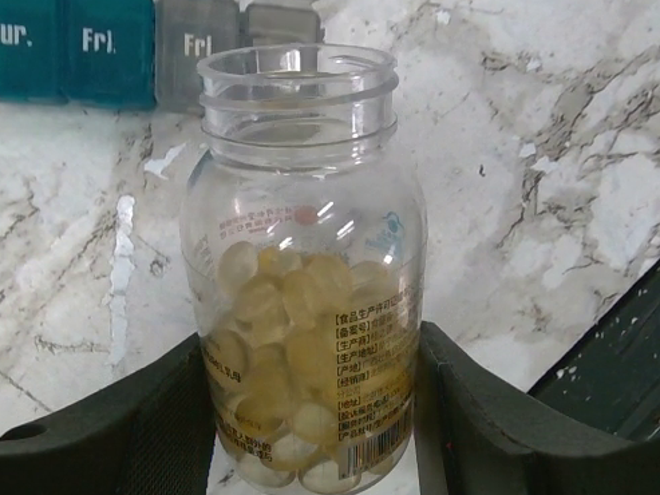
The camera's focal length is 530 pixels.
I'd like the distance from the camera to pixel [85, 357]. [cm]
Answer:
19.4 cm
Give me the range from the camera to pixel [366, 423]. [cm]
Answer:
11.2 cm
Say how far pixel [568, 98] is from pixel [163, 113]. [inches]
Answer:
6.8 in
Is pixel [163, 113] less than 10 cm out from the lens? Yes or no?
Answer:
no
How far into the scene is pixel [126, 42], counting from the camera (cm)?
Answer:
17.5 cm
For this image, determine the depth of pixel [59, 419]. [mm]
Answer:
82 mm
